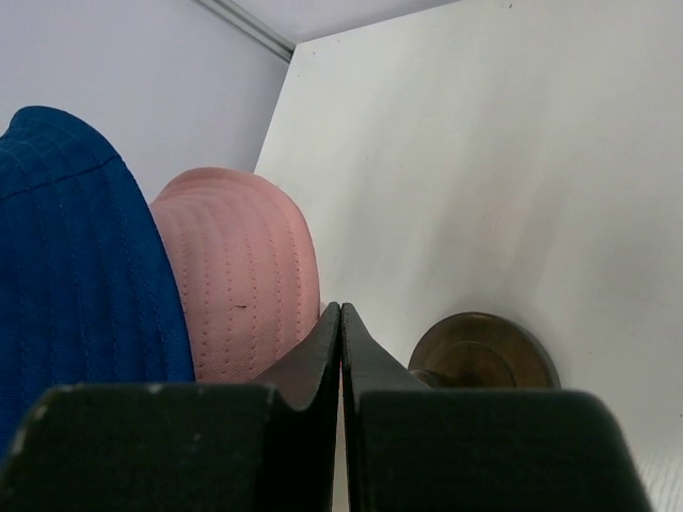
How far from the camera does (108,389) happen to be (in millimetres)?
35

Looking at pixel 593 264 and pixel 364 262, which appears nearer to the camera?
pixel 593 264

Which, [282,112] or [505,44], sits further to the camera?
[282,112]

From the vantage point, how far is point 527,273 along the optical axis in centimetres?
40.6

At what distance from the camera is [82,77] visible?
659 millimetres

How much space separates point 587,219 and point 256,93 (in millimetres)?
687

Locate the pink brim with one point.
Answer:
(240, 277)

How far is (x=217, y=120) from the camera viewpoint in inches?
31.93

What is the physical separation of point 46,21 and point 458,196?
2.147 feet

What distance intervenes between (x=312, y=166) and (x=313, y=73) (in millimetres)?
194

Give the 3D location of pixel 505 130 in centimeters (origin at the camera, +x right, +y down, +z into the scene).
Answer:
(17.4, -14.1, 45.6)

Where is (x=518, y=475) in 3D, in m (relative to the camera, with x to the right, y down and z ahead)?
(0.013, 0.016, 0.031)

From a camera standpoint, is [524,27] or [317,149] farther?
[317,149]

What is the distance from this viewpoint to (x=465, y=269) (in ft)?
1.494

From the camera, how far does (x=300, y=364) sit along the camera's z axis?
89 mm

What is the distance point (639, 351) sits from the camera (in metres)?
0.328

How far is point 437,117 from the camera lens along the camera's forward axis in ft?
1.733

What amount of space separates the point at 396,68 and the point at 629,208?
0.377m
